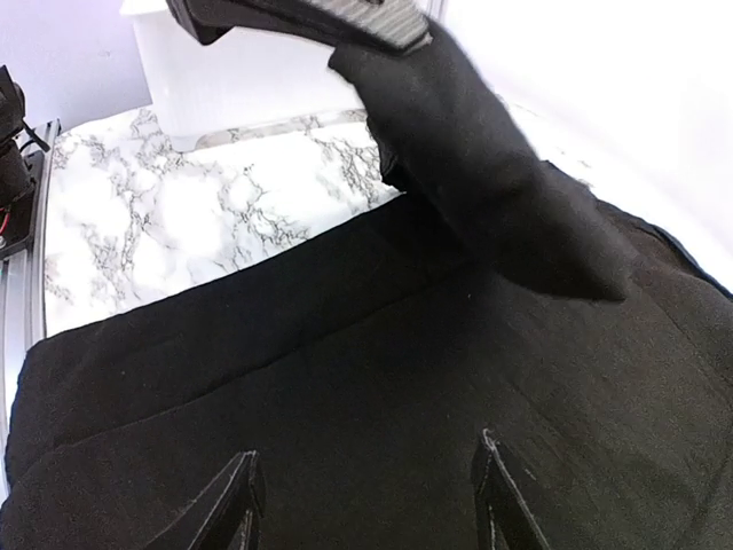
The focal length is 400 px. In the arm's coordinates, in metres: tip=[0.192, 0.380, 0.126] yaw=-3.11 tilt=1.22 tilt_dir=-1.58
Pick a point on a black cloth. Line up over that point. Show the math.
Black cloth: at (357, 358)
Spot straight below the gripper: (341, 524)
Gap right in the picture ≈ 0.009 m
Gap up in the picture ≈ 0.102 m
Picture right, in the arm's axes = (cos(yaw), sin(yaw)) = (cos(-3.11), sin(-3.11)) = (-1.000, -0.032)
Picture up, in the arm's axes = (-sin(yaw), cos(yaw)) = (0.032, -1.000)
Move = gap right × picture right + gap up × picture up = 0.009 × (-1.000, -0.032) + 0.102 × (0.032, -1.000) = (-0.006, -0.102) m
New position = tip + move = (0.192, 0.380) + (-0.006, -0.102) = (0.186, 0.278) m
Length of the move = √((-0.006)² + (-0.102)²) = 0.102 m
Lined up before moving (within 0.02 m)? 0.102 ≥ 0.02, so no
